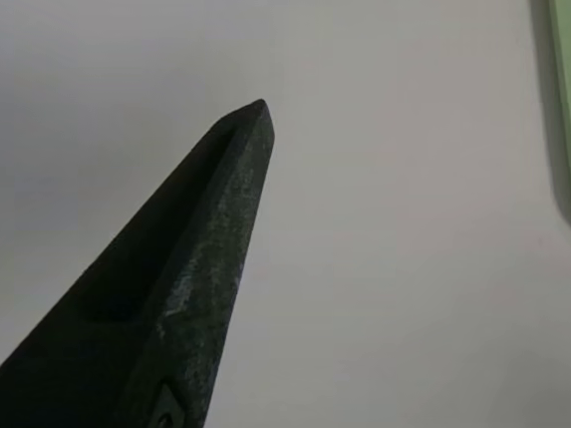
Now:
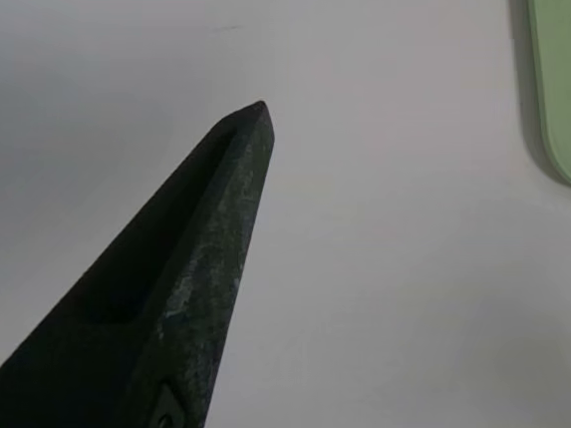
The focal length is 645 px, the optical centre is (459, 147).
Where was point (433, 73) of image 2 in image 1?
[465, 133]
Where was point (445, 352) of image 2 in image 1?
[481, 412]
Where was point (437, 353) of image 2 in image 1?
[474, 413]
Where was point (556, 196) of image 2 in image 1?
out of view
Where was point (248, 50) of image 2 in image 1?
[285, 116]
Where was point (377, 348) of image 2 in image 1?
[414, 409]
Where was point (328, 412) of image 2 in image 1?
out of view
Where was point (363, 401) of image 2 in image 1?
out of view
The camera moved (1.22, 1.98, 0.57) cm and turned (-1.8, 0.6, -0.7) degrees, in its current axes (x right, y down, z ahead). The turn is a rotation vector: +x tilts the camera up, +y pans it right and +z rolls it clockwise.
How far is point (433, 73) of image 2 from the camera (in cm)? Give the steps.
Match in image 1: (465, 133)
Lens distortion: small
With the camera's turn undone = (465, 133) rotated by (1.8, -0.6, 0.7) degrees = (459, 113)
Parallax in y = 113 - 73 = 40 px
Pixels from centre = 113 - 147 = -34 px
Depth = (focal length × move down - pixels from centre × move ahead) / parallax = (645 × 1.98 - (-34) × 0.57) / 40 = (1277.1 - (-19.38)) / 40 = 1296.48 / 40 = 32.4 cm
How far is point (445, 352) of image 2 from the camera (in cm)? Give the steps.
Match in image 1: (481, 412)
Lens distortion: small
With the camera's turn undone = (481, 412) rotated by (1.8, -0.6, 0.7) degrees = (471, 389)
Parallax in y = 389 - 352 = 37 px
Pixels from centre = 389 - 147 = 242 px
Depth = (focal length × move down - pixels from centre × move ahead) / parallax = (645 × 1.98 - 242 × 0.57) / 37 = (1277.1 - 137.94) / 37 = 1139.16 / 37 = 30.8 cm
